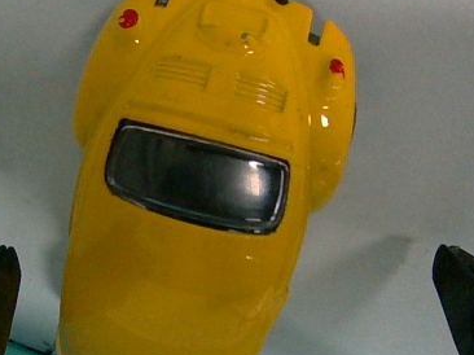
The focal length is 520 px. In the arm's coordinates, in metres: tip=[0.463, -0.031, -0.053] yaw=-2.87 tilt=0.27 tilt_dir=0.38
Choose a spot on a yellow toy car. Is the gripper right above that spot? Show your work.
Yellow toy car: pixel (192, 213)
Where the gripper would land: (217, 249)
Gap right in the picture ≈ -0.002 m
Gap up in the picture ≈ 0.023 m
Picture right, in the arm's axes = (cos(yaw), sin(yaw)) = (cos(-2.87), sin(-2.87)) = (-0.963, -0.268)
Picture up, in the arm's axes = (-sin(yaw), cos(yaw)) = (0.268, -0.963)
Move = gap right × picture right + gap up × picture up = -0.002 × (-0.963, -0.268) + 0.023 × (0.268, -0.963) = (0.008, -0.022) m
Target = tip + move = (0.463, -0.031) + (0.008, -0.022) = (0.471, -0.053) m
Distance to move = √(0.008² + (-0.022)²) = 0.023 m
Lined up (within 0.02 m)? 0.023 ≥ 0.02, so no
